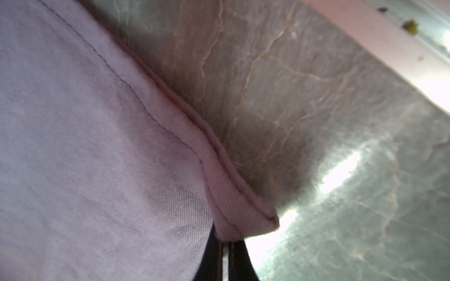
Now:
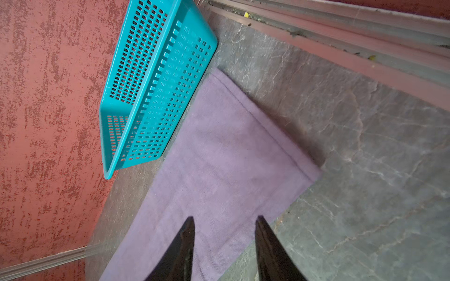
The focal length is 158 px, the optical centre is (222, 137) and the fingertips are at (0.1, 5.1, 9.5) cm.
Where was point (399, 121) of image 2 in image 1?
out of view
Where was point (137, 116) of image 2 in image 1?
out of view
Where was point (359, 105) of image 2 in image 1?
[400, 169]
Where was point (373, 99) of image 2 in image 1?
[434, 161]
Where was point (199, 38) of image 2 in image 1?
out of view
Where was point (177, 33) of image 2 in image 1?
out of view
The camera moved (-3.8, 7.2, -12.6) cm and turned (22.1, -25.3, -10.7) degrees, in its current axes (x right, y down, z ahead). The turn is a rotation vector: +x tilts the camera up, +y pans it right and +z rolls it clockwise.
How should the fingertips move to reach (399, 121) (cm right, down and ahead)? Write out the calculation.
Same point in image 1: out of view, so can't triangulate
Estimated depth ≈ 12.6 cm
Right of the camera = (x − centre x) × depth / focal length = (399 − 222) × 12.6 / 158 = 14.1 cm
Down from the camera = (y − centre y) × depth / focal length = (121 − 137) × 12.6 / 158 = -1.3 cm
From the fingertips = (right, down, depth) − fingertips = (14.1, -1.3, 12.6) − (0.1, 5.1, 9.5) = (14.0, -6.4, 3.1) cm
Between the fingers? no
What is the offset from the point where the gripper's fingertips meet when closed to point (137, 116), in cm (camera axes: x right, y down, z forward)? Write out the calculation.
Same point in image 1: out of view, so can't triangulate
Estimated depth ≈ 26.0 cm
Right of the camera ≈ -14.0 cm
Down from the camera ≈ -3.3 cm
From the fingertips = (right, down, depth) − fingertips = (-14.0, -3.3, 26.0) − (0.1, 5.1, 9.5) = (-14.1, -8.4, 16.5) cm
Between the fingers? no
